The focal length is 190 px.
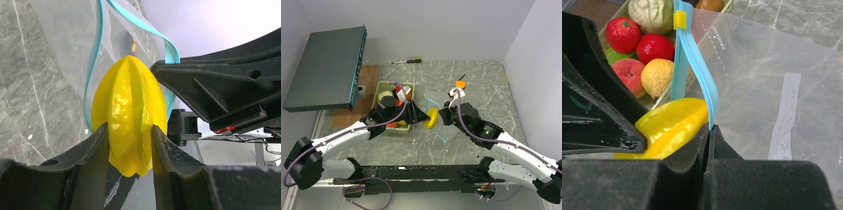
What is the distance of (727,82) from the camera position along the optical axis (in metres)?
0.390

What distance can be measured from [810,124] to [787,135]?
4.5cm

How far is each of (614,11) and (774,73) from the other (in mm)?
439

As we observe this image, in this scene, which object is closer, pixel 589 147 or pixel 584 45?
pixel 589 147

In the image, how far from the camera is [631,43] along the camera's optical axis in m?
0.382

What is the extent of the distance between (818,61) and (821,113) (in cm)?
10.6

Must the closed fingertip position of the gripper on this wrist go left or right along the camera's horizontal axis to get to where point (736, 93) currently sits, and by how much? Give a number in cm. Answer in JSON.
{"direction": "right", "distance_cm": 6.1}

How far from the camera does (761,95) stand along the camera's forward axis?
36.4 cm

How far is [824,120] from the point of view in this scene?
0.322 metres

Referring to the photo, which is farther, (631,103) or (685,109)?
(631,103)

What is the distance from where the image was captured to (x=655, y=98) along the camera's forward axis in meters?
0.333

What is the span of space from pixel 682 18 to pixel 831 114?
1.044 ft

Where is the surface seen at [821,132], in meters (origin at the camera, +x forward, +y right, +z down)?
(0.318, 0.208, 0.048)

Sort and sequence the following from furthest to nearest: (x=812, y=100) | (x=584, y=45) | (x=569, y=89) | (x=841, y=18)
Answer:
(x=841, y=18)
(x=812, y=100)
(x=584, y=45)
(x=569, y=89)

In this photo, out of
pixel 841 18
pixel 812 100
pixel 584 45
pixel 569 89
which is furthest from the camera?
pixel 841 18

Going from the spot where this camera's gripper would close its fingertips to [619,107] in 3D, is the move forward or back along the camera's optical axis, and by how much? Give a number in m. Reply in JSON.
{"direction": "forward", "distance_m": 0.031}

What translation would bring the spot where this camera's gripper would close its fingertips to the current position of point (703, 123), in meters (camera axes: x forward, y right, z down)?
(0.003, -0.005, -0.004)

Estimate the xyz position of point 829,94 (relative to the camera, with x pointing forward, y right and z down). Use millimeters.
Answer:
(333, 235, -20)

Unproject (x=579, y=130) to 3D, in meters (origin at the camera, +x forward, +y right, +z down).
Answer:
(0.145, -0.089, 0.019)

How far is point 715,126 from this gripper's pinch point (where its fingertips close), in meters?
0.013

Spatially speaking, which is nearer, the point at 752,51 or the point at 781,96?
the point at 781,96

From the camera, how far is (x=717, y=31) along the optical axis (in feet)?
1.237

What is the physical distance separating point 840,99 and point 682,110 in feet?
1.036

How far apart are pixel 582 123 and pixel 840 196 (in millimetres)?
361

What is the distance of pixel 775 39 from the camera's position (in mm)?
392

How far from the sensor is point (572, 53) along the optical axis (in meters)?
0.168

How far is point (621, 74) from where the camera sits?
1.226ft
